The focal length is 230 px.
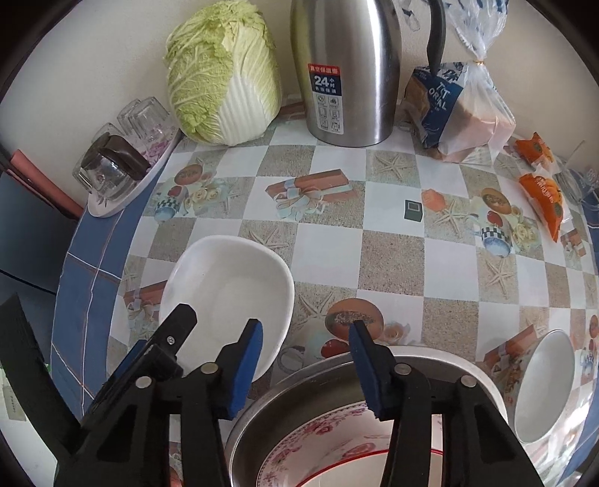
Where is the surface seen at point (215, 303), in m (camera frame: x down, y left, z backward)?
(0.041, 0.092, -0.226)

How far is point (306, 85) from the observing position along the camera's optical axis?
0.21m

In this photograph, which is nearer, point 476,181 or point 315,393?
point 315,393

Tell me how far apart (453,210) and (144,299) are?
0.39m

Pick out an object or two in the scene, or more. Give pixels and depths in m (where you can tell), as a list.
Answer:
- metal basin [321, 381]: 0.140 m
- white bowl [542, 389]
- flowered plate [318, 445]: 0.141 m
- white dish [228, 289]: 0.228 m

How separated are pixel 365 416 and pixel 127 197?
0.44 metres

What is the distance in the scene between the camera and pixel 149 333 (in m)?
0.23

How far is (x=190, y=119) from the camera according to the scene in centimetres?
21.1

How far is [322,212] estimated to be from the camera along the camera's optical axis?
241 millimetres

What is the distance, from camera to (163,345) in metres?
0.11

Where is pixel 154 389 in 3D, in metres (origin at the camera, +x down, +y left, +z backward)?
(0.046, 0.055, -0.062)

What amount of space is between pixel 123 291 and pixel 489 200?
0.51 m

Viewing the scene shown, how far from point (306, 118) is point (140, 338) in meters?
0.39

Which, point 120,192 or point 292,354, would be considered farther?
point 120,192

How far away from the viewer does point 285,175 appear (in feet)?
0.87

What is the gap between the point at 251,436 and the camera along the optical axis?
130 mm

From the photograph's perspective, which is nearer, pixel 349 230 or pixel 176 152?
pixel 349 230

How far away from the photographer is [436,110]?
18.3cm
